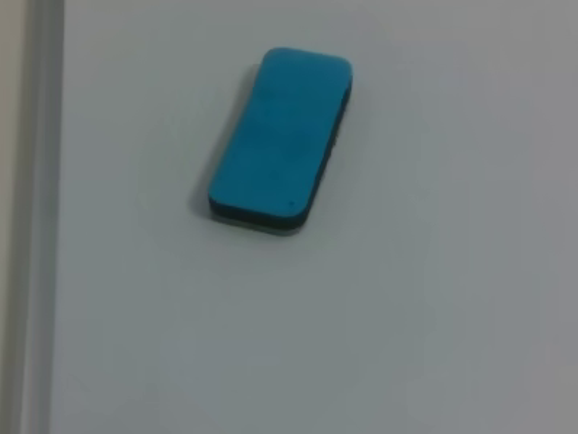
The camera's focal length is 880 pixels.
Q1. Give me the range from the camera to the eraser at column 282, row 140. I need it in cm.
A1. 40.9cm

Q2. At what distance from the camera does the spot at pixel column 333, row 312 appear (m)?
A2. 0.384m

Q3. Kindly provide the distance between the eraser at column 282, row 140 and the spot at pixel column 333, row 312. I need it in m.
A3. 0.084m

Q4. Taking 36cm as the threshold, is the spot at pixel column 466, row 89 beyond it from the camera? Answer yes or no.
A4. yes

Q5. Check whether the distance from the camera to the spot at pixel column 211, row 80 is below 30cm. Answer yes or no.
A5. no

